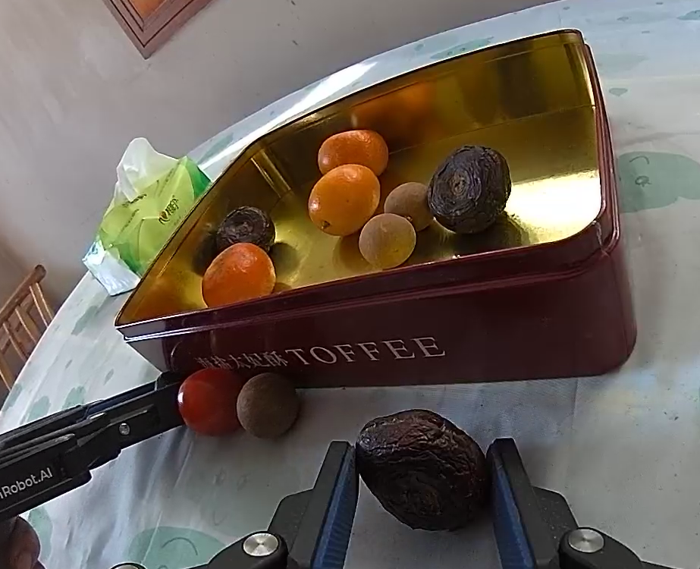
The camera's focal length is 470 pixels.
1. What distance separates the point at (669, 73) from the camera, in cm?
Depth: 21.5 cm.
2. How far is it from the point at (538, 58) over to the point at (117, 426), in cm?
About 27.0 cm, straight-line.
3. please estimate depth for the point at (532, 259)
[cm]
Somewhere near 10.1 cm.
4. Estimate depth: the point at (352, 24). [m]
Roughly 0.647 m from the viewpoint.
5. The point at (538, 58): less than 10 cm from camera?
no
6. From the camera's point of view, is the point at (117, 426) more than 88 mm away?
yes
